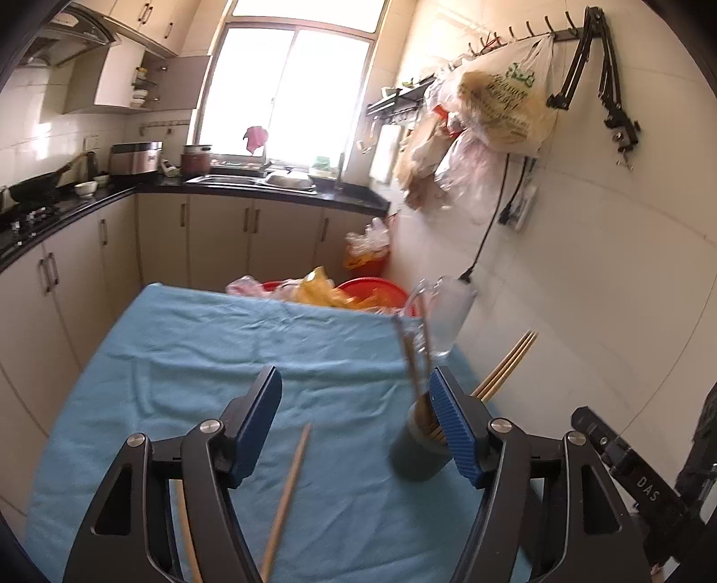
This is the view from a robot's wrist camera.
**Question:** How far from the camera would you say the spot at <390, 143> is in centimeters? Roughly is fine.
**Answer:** The spot at <390, 143> lies at roughly 140 cm from the camera.

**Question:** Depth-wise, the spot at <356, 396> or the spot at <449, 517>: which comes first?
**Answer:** Looking at the spot at <356, 396> and the spot at <449, 517>, what sits nearer the lens is the spot at <449, 517>.

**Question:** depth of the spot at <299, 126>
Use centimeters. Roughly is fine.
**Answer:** The camera depth at the spot at <299, 126> is 163 cm.

